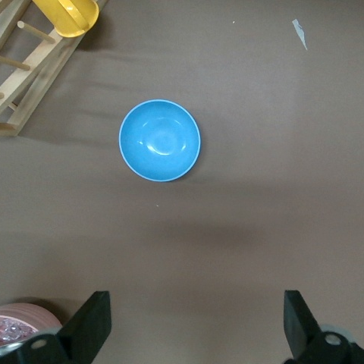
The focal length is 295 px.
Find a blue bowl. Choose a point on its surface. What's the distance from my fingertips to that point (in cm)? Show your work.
Where the fingertips would meet: at (198, 296), depth ≈ 16.4 cm
Blue bowl: at (159, 140), depth ≈ 52.2 cm
Ahead = object depth − fingertip depth = 52.2 − 16.4 = 35.8 cm
Right of the fingertips ≈ -9.2 cm
Down from the fingertips ≈ -14.2 cm
Distance = √(ahead² + right² + down²) = √(35.8² + (-9.2)² + (-14.2)²) = 39.6 cm
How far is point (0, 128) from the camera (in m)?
0.490
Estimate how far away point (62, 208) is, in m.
0.556
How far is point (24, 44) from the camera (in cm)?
50.3
